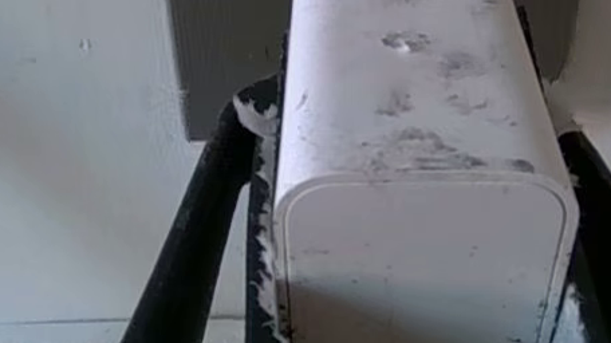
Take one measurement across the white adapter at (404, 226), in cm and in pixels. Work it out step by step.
True span ~ 3.1 cm
Endpoints: (272, 218), (575, 238)
Span in pixels = sqrt((575 - 272)**2 + (238 - 218)**2) = 304 px
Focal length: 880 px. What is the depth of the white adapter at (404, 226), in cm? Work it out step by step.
Distance from the camera = focal length * true span / span in pixels = 880 * 3.1 / 304 = 9.0 cm
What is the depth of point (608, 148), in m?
0.217
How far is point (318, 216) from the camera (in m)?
0.087
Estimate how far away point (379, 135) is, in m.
0.089
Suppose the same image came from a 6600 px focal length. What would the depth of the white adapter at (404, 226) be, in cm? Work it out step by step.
Distance from the camera = focal length * true span / span in pixels = 6600 * 3.1 / 304 = 67.3 cm
